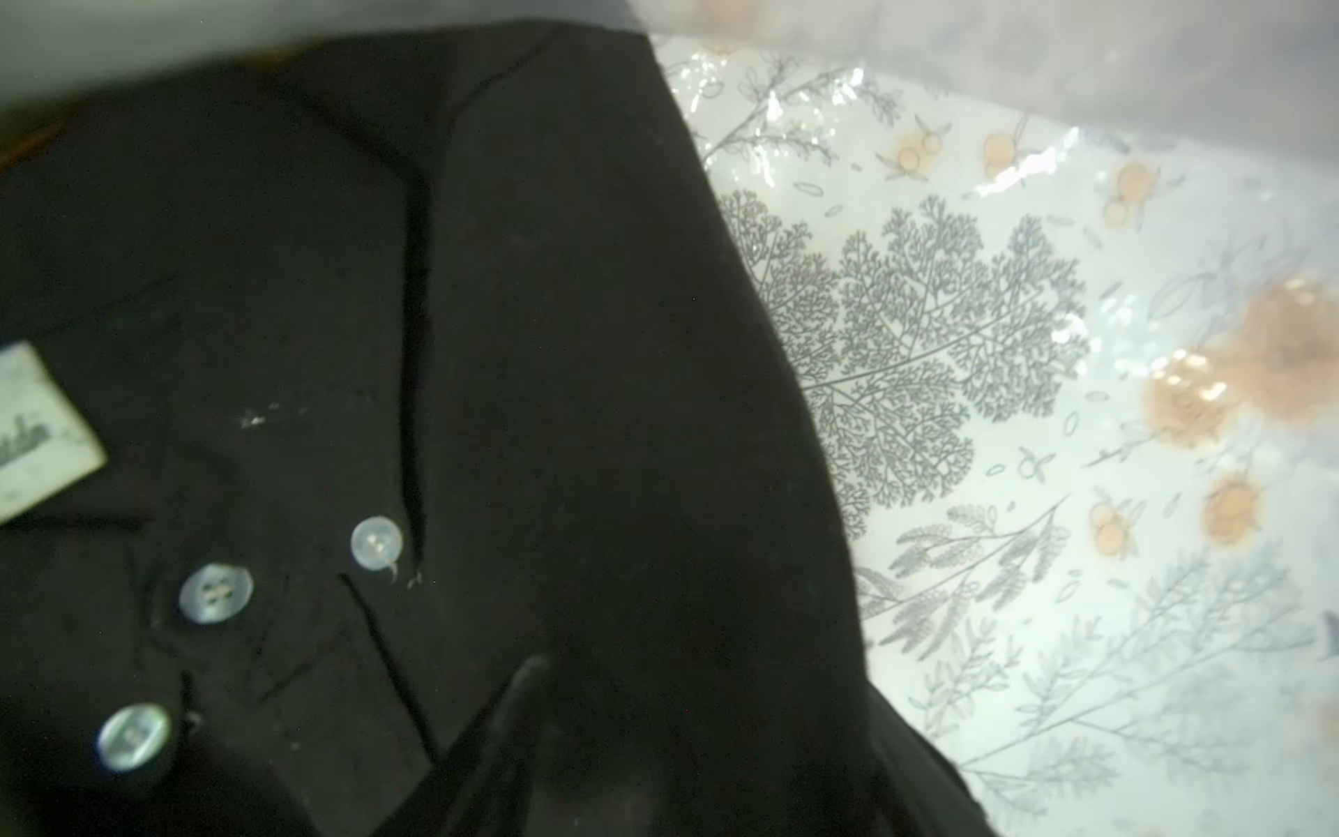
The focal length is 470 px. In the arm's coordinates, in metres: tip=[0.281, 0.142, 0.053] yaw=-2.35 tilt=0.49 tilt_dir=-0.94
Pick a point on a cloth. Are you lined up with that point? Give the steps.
Cloth: at (356, 303)
Spot straight below the gripper: (665, 608)
Gap right in the image ≈ -0.077 m
Gap up in the image ≈ 0.078 m
Image right, in the arm's axes = (cos(yaw), sin(yaw)) = (cos(-2.35), sin(-2.35)) = (-0.703, -0.711)
Image up, in the arm's axes = (-sin(yaw), cos(yaw)) = (0.711, -0.703)
Move = gap right * image right + gap up * image up = -0.077 * (-0.703, -0.711) + 0.078 * (0.711, -0.703) = (0.110, 0.000) m
Target = tip + move = (0.281, 0.142) + (0.110, 0.000) = (0.391, 0.142) m
Distance to move = sqrt(0.110^2 + 0.000^2) = 0.110 m
Lined up (within 0.02 m)? 0.110 >= 0.02, so no
